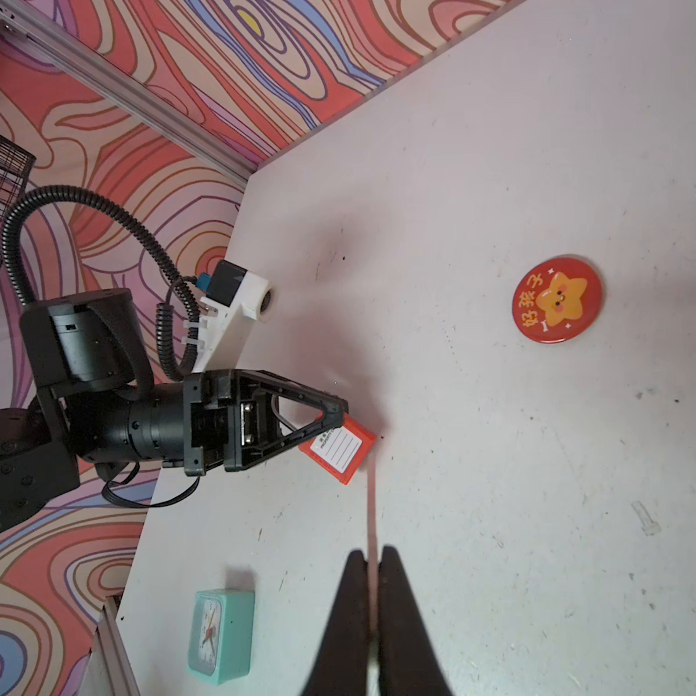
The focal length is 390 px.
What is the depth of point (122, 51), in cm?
56.7
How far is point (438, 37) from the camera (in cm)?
41.5
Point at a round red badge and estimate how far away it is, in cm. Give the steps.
Pixel: (558, 296)
Edge pixels: (536, 267), (578, 334)
Span in the image = √((578 - 536)² + (334 - 267)²) = 79 px
Actual span ≈ 4.7 cm
Distance from the camera = focal length · actual span / span in the image = 390 · 4.7 / 79 = 23.2 cm
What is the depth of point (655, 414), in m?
0.183
